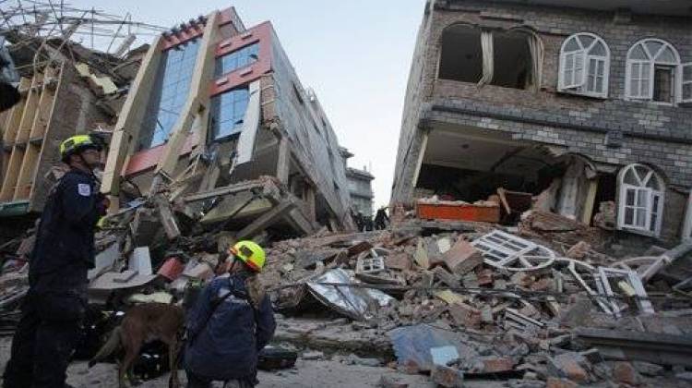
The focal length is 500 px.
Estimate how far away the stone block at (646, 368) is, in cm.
589.5
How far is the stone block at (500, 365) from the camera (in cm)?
548.0
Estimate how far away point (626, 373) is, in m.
5.51
